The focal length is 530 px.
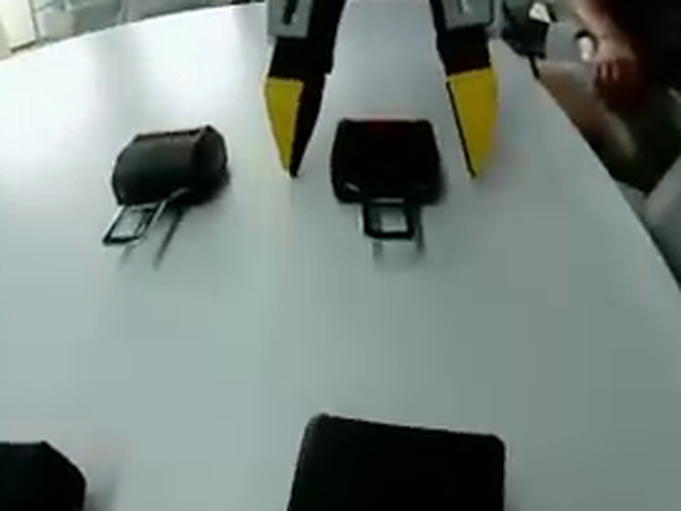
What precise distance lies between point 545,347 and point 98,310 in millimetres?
173

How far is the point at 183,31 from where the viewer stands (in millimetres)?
538

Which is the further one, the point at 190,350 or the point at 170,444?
the point at 190,350

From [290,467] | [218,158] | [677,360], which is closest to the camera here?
[290,467]

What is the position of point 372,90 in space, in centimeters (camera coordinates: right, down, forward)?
(2.1, -11.6, 35.7)

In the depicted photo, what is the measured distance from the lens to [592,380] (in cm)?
16.5

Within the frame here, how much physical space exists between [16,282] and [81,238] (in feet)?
0.127

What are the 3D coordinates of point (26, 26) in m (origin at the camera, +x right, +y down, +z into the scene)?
(-2.425, -1.970, 3.388)

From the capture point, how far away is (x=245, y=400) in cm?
16.2

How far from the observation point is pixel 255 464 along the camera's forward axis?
5.65 inches

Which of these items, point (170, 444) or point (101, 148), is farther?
point (101, 148)

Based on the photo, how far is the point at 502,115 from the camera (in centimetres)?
33.0

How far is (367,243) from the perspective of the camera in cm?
22.2

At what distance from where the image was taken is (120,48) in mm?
519

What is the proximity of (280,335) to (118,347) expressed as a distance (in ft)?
0.202

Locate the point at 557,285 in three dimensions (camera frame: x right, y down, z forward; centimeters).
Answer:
(8.8, 0.9, 20.3)

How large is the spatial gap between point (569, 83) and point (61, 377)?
901 mm

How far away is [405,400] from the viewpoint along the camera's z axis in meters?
0.161

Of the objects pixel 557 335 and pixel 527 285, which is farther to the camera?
pixel 527 285

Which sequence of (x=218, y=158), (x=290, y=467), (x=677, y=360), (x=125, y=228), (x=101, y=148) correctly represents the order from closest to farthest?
1. (x=290, y=467)
2. (x=677, y=360)
3. (x=125, y=228)
4. (x=218, y=158)
5. (x=101, y=148)

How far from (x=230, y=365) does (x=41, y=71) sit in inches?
20.66

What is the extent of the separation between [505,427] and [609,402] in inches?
1.62

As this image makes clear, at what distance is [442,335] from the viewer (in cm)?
18.2
